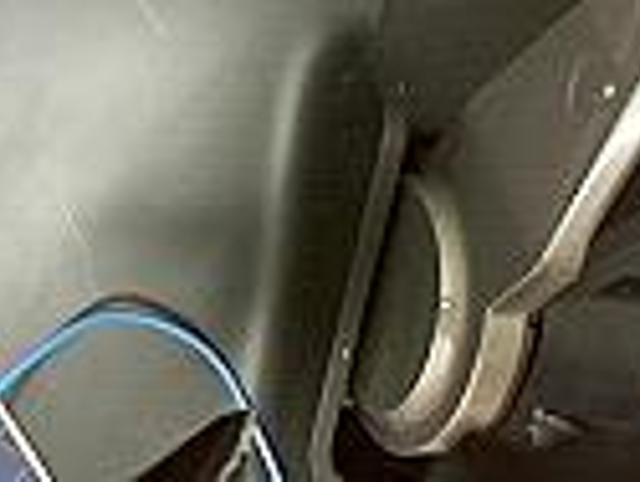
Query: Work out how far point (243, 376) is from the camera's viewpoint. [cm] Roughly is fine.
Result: 22 cm
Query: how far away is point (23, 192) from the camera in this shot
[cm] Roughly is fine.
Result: 18 cm
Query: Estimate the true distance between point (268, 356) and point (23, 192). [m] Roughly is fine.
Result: 0.13 m
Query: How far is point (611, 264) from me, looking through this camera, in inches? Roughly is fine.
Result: 5 in
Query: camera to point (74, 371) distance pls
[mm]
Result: 195 mm
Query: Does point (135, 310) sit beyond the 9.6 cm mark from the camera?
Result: yep
